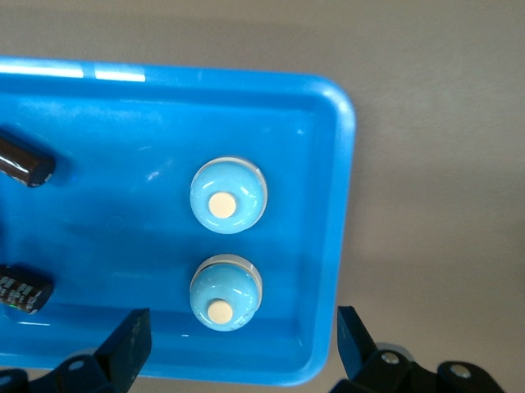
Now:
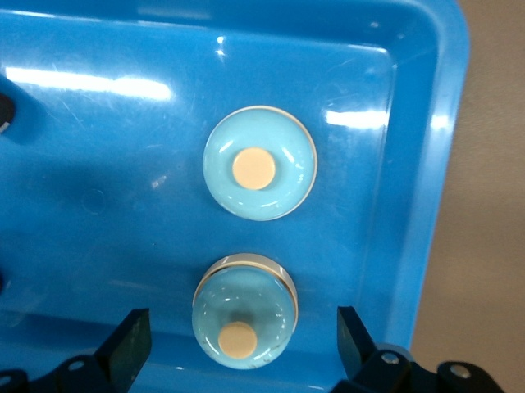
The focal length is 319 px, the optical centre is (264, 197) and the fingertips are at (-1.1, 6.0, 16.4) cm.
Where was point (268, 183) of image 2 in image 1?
[233, 212]
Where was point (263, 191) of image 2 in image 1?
[231, 218]
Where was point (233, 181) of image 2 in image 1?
[210, 212]
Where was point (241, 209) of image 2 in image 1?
[218, 228]
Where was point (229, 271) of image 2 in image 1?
[213, 267]
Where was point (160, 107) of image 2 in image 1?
[158, 159]
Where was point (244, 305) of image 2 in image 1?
[223, 289]
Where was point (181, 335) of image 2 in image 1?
[183, 312]
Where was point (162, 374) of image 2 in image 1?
[172, 341]
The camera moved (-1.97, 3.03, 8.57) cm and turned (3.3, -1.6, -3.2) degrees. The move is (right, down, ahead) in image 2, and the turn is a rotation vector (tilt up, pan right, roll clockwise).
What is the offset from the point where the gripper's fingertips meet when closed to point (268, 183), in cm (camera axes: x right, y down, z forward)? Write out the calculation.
In image 1: (233, 212)
Lens distortion: small
Without the rotation = (233, 212) rotated by (-3.3, 1.6, 3.2) degrees = (241, 229)
Shift in y = 229 - 183 = 46 px
Pixels from centre = 229 - 197 = 32 px
Depth = (focal length * move down - pixels from centre * move ahead) / shift = (319 * 3.03 - 32 * 8.57) / 46 = (966.57 - 274.24) / 46 = 692.33 / 46 = 15.1 cm
Right of the camera = (x - centre x) * depth / focal length = (268 - 264) * 15.1 / 319 = 0.2 cm
Down from the camera = (y - centre y) * depth / focal length = (183 - 197) * 15.1 / 319 = -0.7 cm
Offset = (right, down, depth) - fingertips = (0.2, -0.7, 15.1) - (-1.1, 6.0, 16.4) = (1.3, -6.7, -1.3) cm
Between the fingers? no
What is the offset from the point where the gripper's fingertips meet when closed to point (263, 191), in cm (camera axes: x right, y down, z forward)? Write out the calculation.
In image 1: (231, 218)
Lens distortion: small
Without the rotation = (231, 218) rotated by (-3.3, 1.6, 3.2) degrees = (238, 235)
Shift in y = 235 - 191 = 44 px
Pixels from centre = 235 - 197 = 38 px
Depth = (focal length * move down - pixels from centre * move ahead) / shift = (319 * 3.03 - 38 * 8.57) / 44 = (966.57 - 325.66) / 44 = 640.91 / 44 = 14.6 cm
Right of the camera = (x - centre x) * depth / focal length = (263 - 264) * 14.6 / 319 = 0.0 cm
Down from the camera = (y - centre y) * depth / focal length = (191 - 197) * 14.6 / 319 = -0.3 cm
Offset = (right, down, depth) - fingertips = (0.0, -0.3, 14.6) - (-1.1, 6.0, 16.4) = (1.1, -6.3, -1.8) cm
Between the fingers? no
